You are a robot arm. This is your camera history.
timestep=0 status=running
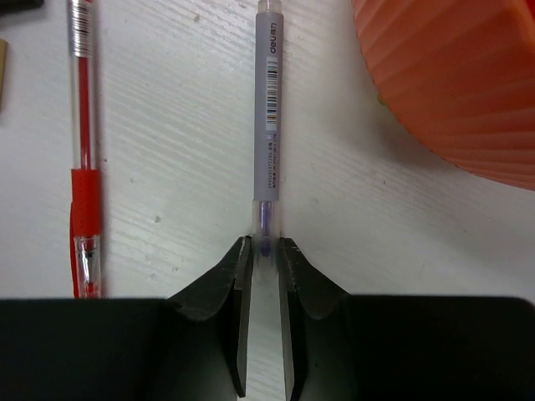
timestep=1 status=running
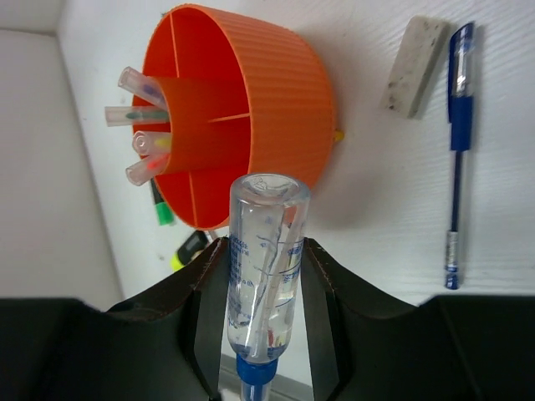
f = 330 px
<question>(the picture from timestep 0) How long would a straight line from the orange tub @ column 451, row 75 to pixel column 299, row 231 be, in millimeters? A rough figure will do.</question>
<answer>93 millimetres</answer>
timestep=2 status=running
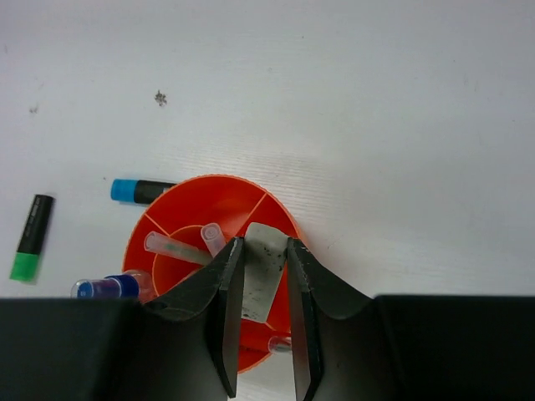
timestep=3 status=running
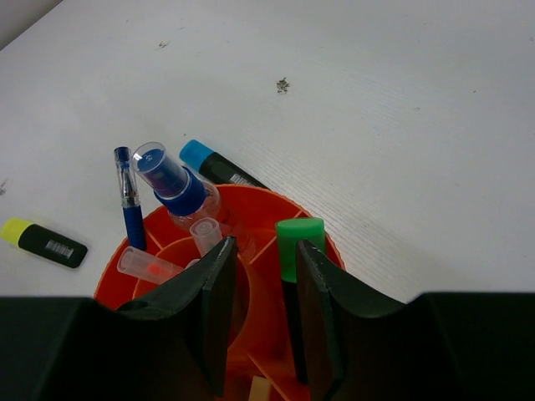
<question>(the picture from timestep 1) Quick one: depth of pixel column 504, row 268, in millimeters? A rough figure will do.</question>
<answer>179 millimetres</answer>
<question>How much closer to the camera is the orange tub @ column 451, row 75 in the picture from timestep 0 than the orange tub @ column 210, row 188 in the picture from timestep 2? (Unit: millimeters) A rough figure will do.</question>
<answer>209 millimetres</answer>
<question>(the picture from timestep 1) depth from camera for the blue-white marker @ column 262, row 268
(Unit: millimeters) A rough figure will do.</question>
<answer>130 millimetres</answer>
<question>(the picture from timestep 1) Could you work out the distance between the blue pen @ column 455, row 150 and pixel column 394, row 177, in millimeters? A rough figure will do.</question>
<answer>41 millimetres</answer>
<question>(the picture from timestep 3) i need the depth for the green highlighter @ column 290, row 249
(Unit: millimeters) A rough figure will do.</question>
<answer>160 millimetres</answer>
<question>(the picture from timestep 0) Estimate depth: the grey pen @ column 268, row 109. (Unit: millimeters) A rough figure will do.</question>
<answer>138 millimetres</answer>
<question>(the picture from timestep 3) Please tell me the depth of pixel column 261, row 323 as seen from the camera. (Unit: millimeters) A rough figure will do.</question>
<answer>164 millimetres</answer>
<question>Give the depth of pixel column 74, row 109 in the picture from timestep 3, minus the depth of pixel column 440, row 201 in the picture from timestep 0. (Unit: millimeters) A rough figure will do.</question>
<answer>280 millimetres</answer>
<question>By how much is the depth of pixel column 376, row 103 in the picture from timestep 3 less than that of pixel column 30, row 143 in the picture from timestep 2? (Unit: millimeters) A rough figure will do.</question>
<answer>119 millimetres</answer>
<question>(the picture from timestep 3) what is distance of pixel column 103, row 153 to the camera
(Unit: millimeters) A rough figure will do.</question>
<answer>378 millimetres</answer>
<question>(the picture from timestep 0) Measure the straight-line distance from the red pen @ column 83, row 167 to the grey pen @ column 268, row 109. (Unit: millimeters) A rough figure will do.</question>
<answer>84 millimetres</answer>
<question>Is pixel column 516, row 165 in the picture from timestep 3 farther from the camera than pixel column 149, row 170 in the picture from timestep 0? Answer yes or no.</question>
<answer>Yes</answer>
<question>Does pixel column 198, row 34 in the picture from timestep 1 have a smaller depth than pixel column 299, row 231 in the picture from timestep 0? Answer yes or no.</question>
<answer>No</answer>
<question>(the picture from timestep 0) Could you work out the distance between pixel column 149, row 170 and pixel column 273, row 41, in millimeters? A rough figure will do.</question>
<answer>77 millimetres</answer>
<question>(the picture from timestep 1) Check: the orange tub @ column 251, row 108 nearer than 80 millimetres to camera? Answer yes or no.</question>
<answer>No</answer>
